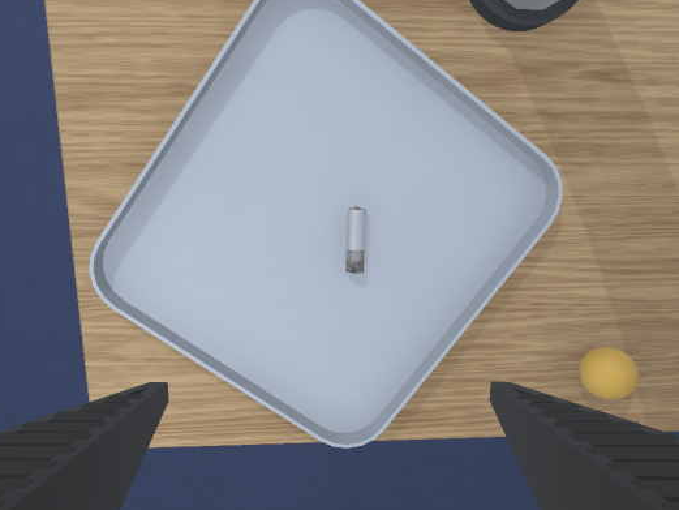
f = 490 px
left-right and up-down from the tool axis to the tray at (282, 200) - 3.6 centimeters to the left; 2.4 centimeters up.
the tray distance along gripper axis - 27.2 centimeters.
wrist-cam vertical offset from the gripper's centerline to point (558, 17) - 16.0 centimeters up.
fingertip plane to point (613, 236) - 29.3 centimeters.
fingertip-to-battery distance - 26.2 centimeters.
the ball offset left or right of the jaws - 22.5 centimeters to the right.
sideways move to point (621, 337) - 25.6 centimeters to the right.
